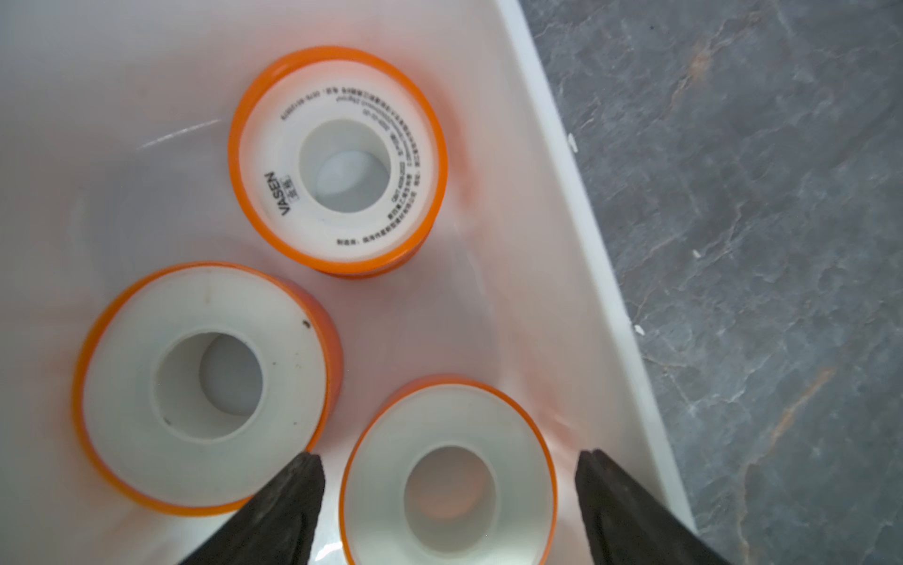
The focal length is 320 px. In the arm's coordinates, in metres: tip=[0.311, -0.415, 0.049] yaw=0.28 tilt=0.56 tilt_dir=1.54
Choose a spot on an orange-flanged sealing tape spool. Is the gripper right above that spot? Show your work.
Orange-flanged sealing tape spool: at (336, 142)
Where the gripper would land: (432, 420)
Error right in the image ≈ -0.037 m
Error up in the image ≈ 0.101 m
Image right, in the arm's axes = (cos(yaw), sin(yaw)) = (cos(0.28), sin(0.28)) = (0.961, 0.276)
Image up, in the arm's axes = (-sin(yaw), cos(yaw)) = (-0.276, 0.961)
Move = error right · image right + error up · image up = -0.037 · (0.961, 0.276) + 0.101 · (-0.276, 0.961) = (-0.063, 0.087) m
New position = tip + move = (0.311, -0.415) + (-0.063, 0.087) = (0.248, -0.328) m
Length of the move = √((-0.063)² + 0.087²) = 0.107 m
Lined up (within 0.02 m)? 0.107 ≥ 0.02, so no
